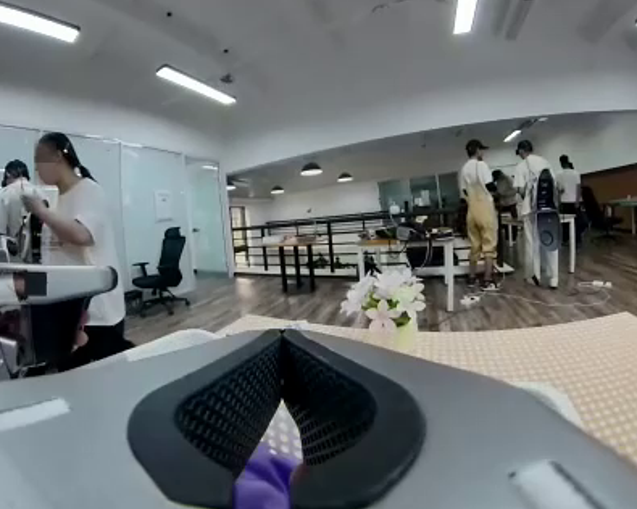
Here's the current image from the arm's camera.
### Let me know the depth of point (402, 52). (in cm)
I'd estimate 275.3 centimetres.

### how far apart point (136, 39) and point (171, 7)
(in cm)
roughly 62.9 centimetres

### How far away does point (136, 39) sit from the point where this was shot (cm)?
The depth is 166.8 centimetres.

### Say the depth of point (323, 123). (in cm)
About 340.1 centimetres.

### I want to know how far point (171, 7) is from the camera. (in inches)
It's roughly 58.4 inches from the lens.

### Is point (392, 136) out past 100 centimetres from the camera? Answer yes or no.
yes

